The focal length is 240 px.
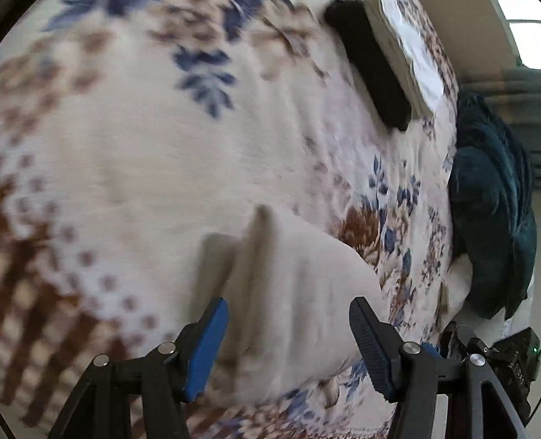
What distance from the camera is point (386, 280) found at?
1.260 ft

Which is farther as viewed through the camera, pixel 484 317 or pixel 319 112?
pixel 484 317

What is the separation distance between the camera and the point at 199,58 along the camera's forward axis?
17.1cm

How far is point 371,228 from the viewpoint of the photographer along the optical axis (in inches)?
13.35

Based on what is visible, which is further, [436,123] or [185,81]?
[436,123]

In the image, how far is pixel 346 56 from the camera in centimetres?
29.8

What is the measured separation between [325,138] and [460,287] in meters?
0.826

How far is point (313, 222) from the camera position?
26.1cm

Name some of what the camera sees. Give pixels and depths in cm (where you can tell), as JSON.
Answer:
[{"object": "floral blanket", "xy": [136, 167], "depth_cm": 14.9}, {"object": "beige garment", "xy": [285, 295]}, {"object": "dark teal cushion", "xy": [492, 221], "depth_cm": 56.6}]

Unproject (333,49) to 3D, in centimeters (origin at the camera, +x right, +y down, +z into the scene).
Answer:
(8.6, -25.5, 27.8)

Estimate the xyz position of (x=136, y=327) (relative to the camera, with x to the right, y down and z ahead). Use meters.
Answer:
(-0.103, 0.078, 0.145)

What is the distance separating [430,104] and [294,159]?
0.296m

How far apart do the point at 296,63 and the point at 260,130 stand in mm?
111

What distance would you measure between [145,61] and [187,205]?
0.421 feet

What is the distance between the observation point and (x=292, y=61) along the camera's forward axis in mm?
234

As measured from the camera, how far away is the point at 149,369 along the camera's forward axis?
6.1 centimetres

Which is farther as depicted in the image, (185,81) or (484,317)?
(484,317)

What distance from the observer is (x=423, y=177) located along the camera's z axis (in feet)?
1.610
